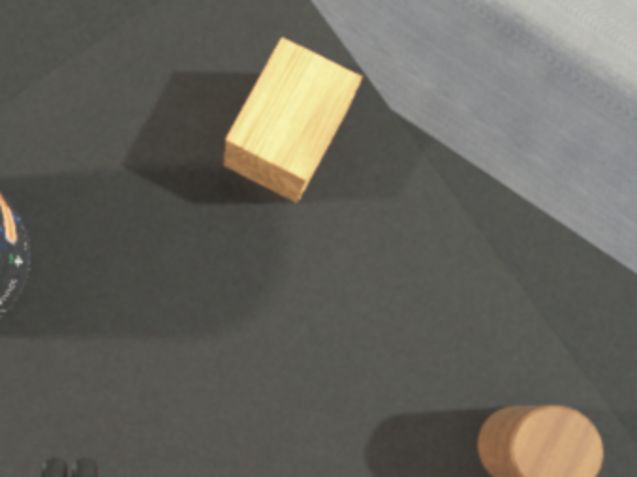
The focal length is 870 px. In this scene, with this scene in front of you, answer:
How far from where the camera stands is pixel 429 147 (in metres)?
0.425

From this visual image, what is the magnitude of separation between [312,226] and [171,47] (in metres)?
0.109

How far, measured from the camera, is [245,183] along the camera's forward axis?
0.411 meters

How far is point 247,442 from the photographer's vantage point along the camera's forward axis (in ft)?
1.273

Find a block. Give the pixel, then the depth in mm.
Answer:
(290, 119), 377 mm

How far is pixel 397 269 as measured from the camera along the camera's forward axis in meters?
0.412

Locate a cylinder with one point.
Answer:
(542, 449)

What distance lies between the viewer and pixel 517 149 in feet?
3.652

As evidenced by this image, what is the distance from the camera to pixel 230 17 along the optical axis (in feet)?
1.398

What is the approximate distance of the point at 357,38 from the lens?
1107mm

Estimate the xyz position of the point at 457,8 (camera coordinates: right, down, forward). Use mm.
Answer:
(131, -225, 931)

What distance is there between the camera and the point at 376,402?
0.398 metres

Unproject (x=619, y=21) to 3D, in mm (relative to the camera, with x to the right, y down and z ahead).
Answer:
(244, -178, 811)
